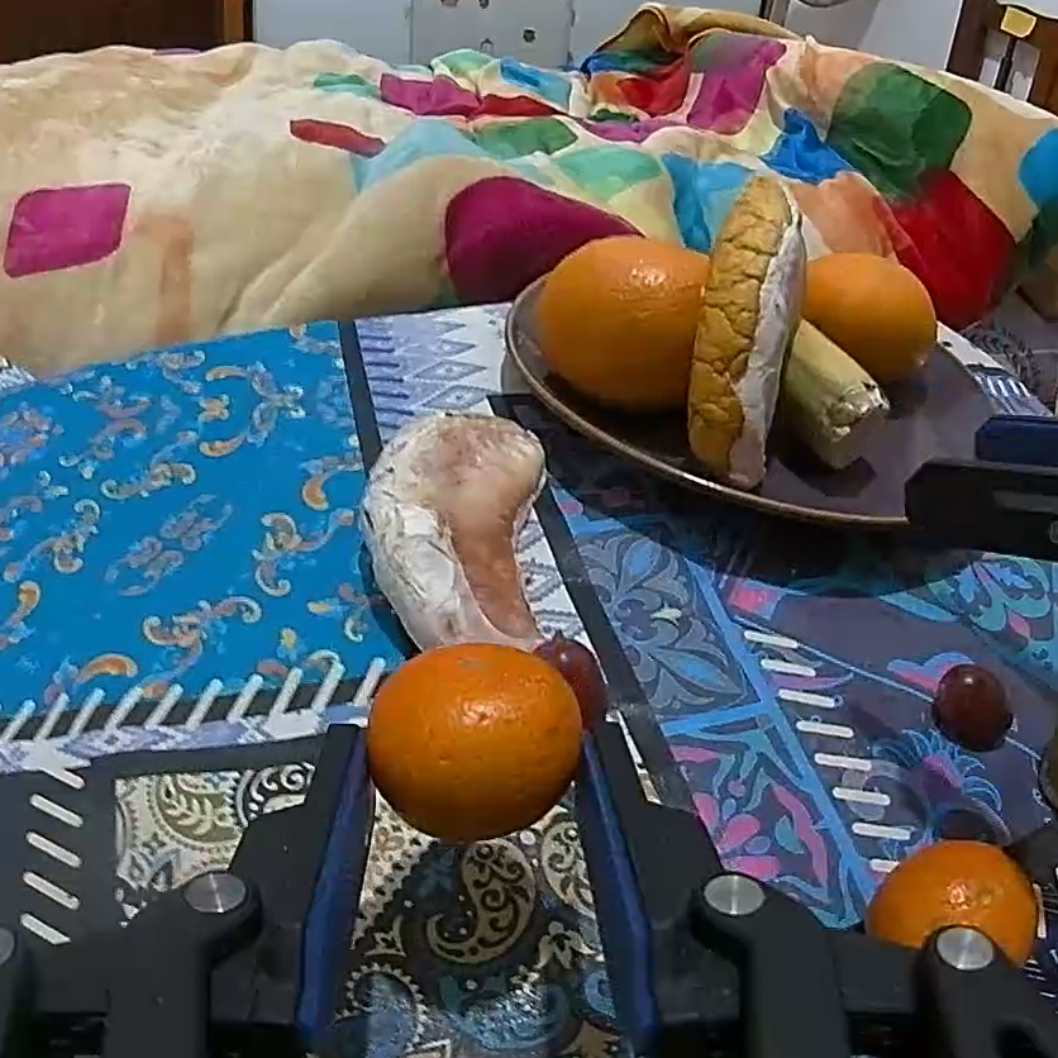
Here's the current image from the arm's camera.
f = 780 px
What distance separates the peeled pomelo segment located at (451, 485) from the camera (cm)? Round it.
Maybe 21 centimeters.

How far is it from the peeled pomelo segment located at (451, 485) over to the small orange located at (472, 742) (cm)? Round it.
That's roughly 12 centimeters.

Looking at the picture, what's the actual width of the small orange located at (472, 742) (cm)? Round it.
Something like 3 centimeters.

